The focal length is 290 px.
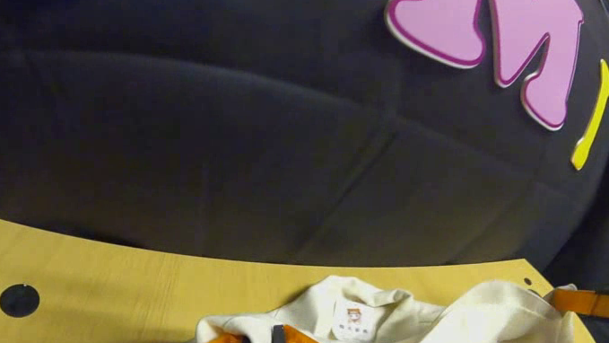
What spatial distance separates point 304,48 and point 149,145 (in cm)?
16.6

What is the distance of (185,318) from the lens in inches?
9.61

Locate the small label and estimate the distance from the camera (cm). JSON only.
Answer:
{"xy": [353, 318], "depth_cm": 29.4}

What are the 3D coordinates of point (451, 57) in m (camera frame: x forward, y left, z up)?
(0.226, -0.142, 0.123)

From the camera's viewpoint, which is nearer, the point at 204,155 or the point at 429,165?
the point at 204,155

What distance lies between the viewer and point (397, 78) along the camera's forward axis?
0.236 metres

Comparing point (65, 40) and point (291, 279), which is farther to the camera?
point (291, 279)

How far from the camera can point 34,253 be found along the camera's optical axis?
0.233 meters

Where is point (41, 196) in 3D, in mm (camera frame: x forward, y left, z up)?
(234, 312, -25)

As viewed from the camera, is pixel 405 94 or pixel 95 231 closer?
pixel 405 94

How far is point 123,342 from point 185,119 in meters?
0.251

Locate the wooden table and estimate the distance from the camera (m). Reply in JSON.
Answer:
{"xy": [87, 324], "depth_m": 0.186}

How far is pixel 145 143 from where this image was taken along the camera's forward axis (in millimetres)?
230

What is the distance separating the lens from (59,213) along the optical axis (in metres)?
0.256

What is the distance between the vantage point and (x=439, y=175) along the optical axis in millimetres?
315

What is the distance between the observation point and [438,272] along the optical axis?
428 millimetres

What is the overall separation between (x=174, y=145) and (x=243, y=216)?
4.64 inches

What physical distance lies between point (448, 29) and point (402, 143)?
14.0 cm

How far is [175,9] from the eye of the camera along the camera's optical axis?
0.168 meters
